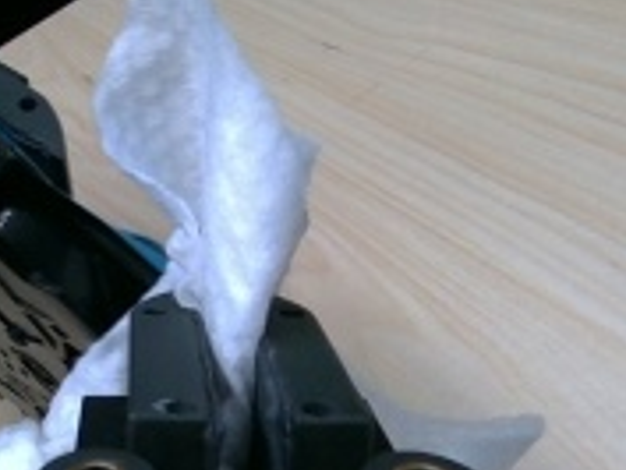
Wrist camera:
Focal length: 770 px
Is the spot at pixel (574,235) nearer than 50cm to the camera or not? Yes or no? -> Yes
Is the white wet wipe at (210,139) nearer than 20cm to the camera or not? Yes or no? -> Yes
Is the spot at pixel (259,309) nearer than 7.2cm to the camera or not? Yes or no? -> No
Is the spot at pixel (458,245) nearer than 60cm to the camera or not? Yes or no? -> Yes
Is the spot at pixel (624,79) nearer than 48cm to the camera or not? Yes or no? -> Yes
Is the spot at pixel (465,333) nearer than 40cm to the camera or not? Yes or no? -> Yes
